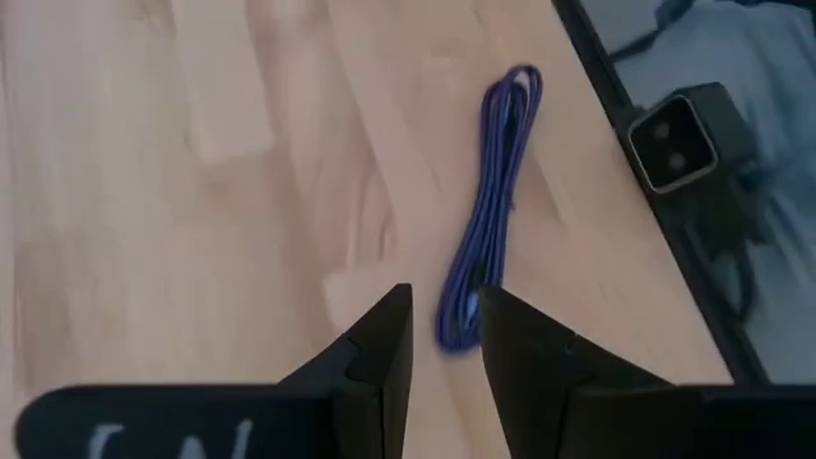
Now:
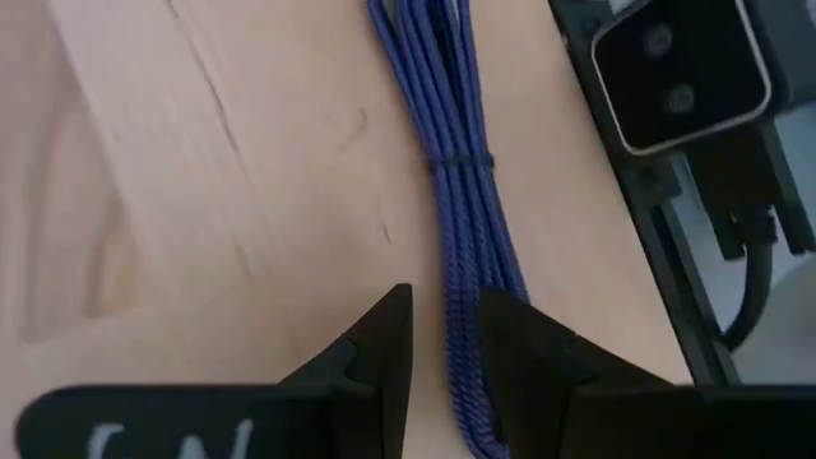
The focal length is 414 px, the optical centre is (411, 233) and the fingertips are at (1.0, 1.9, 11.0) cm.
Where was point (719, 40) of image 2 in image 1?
[690, 131]
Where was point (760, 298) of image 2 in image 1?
[751, 286]
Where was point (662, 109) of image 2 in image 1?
[668, 165]
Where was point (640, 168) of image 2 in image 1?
[667, 202]
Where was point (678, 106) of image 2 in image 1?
[677, 165]
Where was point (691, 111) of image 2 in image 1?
[683, 167]
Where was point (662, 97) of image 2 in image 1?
[667, 159]
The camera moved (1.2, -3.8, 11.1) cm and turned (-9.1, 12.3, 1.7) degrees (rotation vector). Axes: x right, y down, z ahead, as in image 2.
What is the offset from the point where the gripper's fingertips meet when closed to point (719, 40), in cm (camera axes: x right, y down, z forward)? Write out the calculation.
Match in image 1: (690, 131)
Lens distortion: small
Without the rotation = (690, 131) rotated by (9.1, -12.3, -1.7) degrees = (582, 67)
Shift in x = 582 - 719 = -137 px
Pixels from centre = 582 - 411 = 171 px
Depth = (focal length × move right - pixels from centre × move ahead) / shift = (414 × 1.2 - 171 × 11.1) / (-137) = (496.8 - 1898.1) / (-137) = -1401.3 / (-137) = 10.2 cm
Right of the camera = (x - centre x) × depth / focal length = (719 - 411) × 10.2 / 414 = 7.6 cm
Down from the camera = (y - centre y) × depth / focal length = (40 - 233) × 10.2 / 414 = -4.8 cm
From the fingertips = (right, down, depth) - fingertips = (7.6, -4.8, 10.2) - (1.0, 1.9, 11.0) = (6.6, -6.7, -0.8) cm
Would closing now pinch that exact spot? no
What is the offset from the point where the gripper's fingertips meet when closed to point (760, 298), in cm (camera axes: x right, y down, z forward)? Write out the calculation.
Match in image 1: (751, 286)
Lens distortion: small
Without the rotation = (751, 286) rotated by (9.1, -12.3, -1.7) degrees = (622, 210)
Shift in x = 622 - 760 = -138 px
Pixels from centre = 622 - 411 = 211 px
Depth = (focal length × move right - pixels from centre × move ahead) / shift = (414 × 1.2 - 211 × 11.1) / (-138) = (496.8 - 2342.1) / (-138) = -1845.3 / (-138) = 13.4 cm
Right of the camera ≈ 11.5 cm
Down from the camera ≈ 2.1 cm
From the fingertips = (right, down, depth) - fingertips = (11.5, 2.1, 13.4) - (1.0, 1.9, 11.0) = (10.5, 0.2, 2.4) cm
Would closing now pinch that exact spot? no
